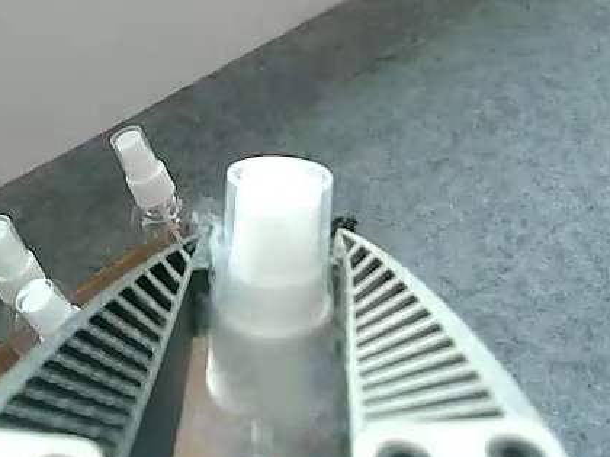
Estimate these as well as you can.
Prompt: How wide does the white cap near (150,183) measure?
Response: 19 millimeters.

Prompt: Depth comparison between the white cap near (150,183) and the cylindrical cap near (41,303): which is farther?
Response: The white cap.

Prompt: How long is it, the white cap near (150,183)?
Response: 46 millimeters.

